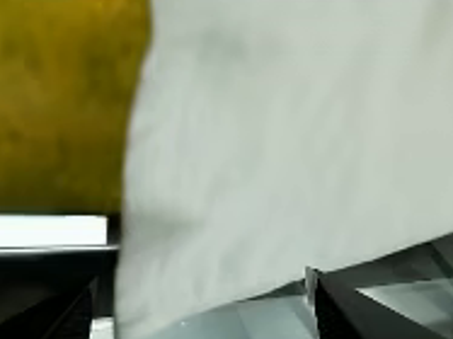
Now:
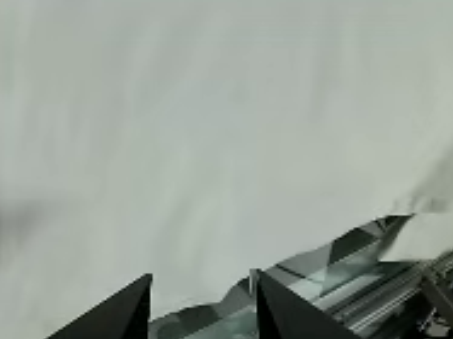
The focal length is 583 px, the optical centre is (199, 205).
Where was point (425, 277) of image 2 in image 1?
out of view
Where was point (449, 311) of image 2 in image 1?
out of view
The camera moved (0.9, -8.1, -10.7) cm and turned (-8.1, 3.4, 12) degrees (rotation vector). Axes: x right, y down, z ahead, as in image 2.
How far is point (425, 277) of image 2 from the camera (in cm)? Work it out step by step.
In image 1: out of view, so can't triangulate
Depth ≈ 61.5 cm
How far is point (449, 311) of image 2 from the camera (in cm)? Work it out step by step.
In image 1: out of view, so can't triangulate
Depth ≈ 57.9 cm
